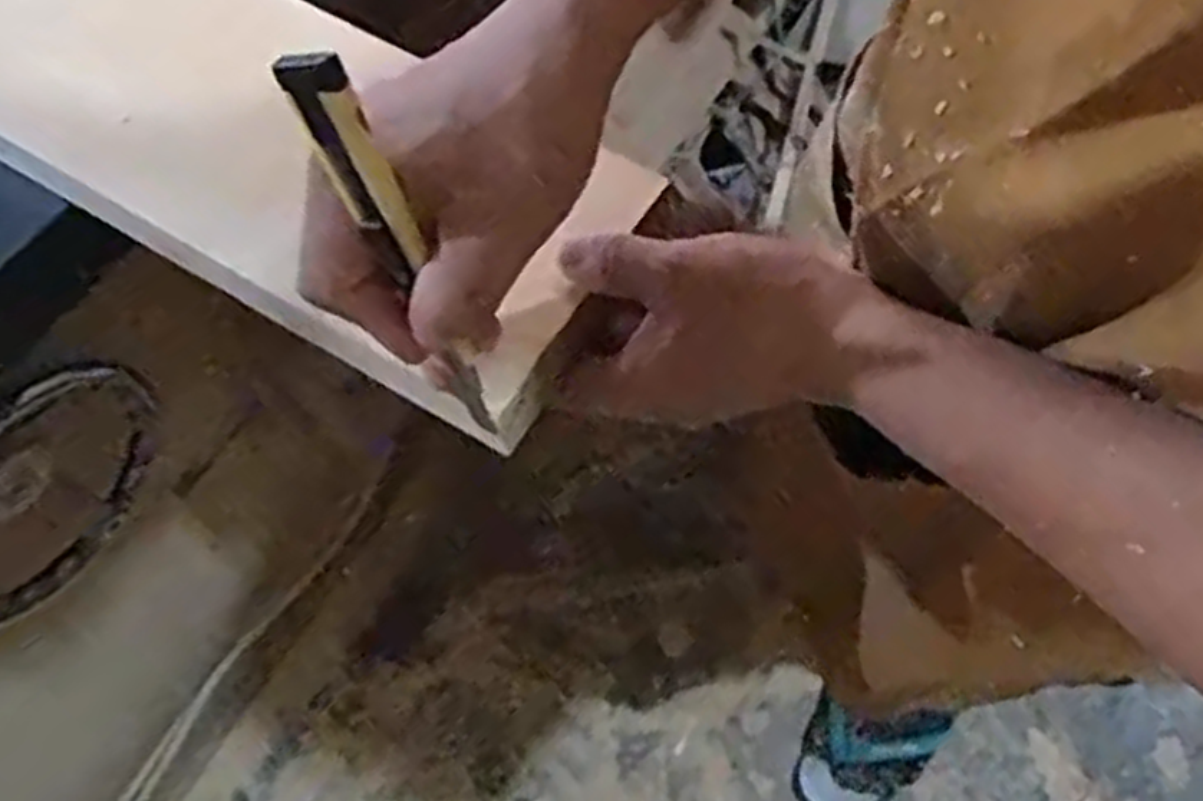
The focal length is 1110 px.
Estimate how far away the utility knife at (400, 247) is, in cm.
36.3
